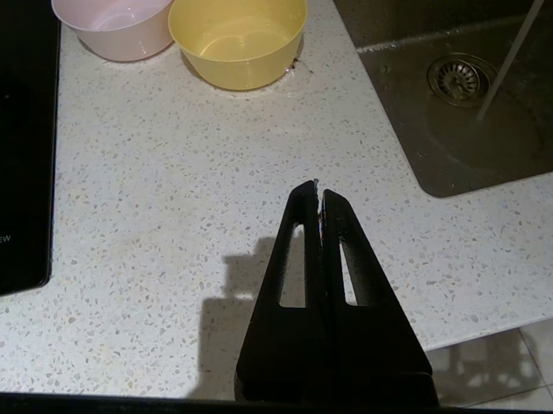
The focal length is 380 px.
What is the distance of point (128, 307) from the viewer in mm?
272

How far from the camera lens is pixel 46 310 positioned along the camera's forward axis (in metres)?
0.275

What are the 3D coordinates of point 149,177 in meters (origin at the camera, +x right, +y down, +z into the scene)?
(-0.107, -0.025, 0.318)

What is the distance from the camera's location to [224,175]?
1.033 ft

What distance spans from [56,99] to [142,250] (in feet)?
0.615

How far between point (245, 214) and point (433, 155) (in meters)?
0.404

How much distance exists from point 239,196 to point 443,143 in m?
0.423

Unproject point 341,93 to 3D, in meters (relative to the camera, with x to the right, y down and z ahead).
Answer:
(0.060, -0.105, 0.348)

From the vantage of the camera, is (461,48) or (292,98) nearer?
(292,98)

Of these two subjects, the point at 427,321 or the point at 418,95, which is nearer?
the point at 427,321

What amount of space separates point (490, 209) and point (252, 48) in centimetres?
26.2

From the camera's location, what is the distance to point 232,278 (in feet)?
0.908

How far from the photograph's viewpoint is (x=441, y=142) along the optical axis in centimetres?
59.6

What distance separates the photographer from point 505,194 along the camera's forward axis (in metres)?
0.291

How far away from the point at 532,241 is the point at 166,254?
27.3cm

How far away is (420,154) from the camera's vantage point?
589mm

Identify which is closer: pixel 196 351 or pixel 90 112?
pixel 196 351

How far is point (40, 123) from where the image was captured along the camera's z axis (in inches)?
13.57

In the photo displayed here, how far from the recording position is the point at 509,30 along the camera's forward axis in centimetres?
69.2

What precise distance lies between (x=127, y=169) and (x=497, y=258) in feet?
0.987

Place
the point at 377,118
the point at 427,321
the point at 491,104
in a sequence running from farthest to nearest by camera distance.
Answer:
the point at 491,104
the point at 377,118
the point at 427,321

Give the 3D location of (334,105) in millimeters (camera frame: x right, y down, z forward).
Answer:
(53, -92, 341)

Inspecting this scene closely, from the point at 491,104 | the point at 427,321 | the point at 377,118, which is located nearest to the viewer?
the point at 427,321
